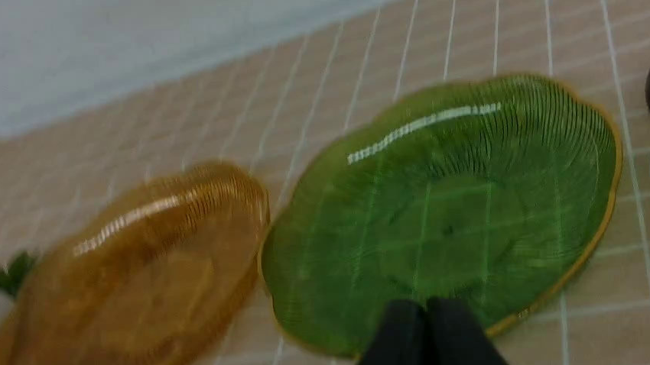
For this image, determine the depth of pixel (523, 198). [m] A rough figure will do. 0.43 m.
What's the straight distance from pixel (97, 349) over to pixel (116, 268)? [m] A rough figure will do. 0.08 m.
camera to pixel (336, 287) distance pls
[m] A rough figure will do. 0.46 m.
